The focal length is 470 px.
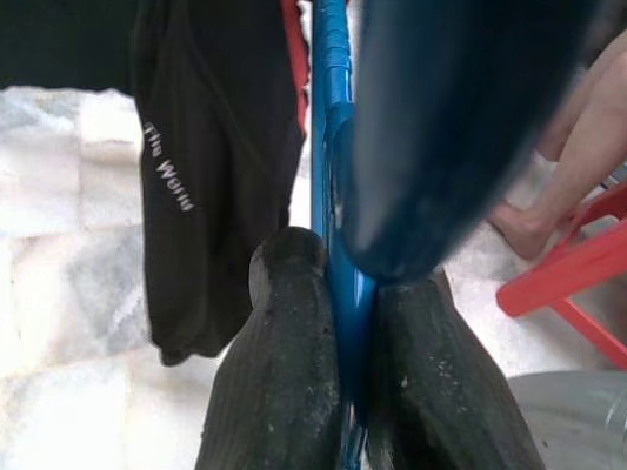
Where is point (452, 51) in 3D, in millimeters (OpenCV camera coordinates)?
(18, -24, 60)

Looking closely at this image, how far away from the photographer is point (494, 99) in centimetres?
6.2

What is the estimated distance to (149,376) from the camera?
79.4 cm

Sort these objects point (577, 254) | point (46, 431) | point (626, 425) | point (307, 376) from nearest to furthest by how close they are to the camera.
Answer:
point (307, 376)
point (626, 425)
point (46, 431)
point (577, 254)

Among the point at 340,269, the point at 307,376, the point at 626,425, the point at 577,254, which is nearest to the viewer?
the point at 307,376

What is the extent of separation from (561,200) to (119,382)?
2.919ft

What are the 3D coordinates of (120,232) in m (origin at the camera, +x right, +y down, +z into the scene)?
(-0.374, -0.005, 0.900)

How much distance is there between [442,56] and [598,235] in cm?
92.5

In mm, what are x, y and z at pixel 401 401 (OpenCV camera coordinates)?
(11, 22, 61)

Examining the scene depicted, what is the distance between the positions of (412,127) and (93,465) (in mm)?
829

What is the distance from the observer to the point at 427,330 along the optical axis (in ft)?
0.230

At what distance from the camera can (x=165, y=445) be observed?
2.468 feet

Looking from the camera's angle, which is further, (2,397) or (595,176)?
(595,176)

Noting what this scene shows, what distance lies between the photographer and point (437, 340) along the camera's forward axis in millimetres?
69

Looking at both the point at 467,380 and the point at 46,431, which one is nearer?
the point at 467,380

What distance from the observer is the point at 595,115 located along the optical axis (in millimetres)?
854

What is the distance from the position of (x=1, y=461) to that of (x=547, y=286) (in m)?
0.986

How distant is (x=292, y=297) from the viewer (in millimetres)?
71

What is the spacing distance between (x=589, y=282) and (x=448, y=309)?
3.032ft

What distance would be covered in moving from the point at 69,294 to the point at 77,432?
0.237m

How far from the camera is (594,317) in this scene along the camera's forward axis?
1066 millimetres

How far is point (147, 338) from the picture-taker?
2.694 feet

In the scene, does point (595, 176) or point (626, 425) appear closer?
point (626, 425)
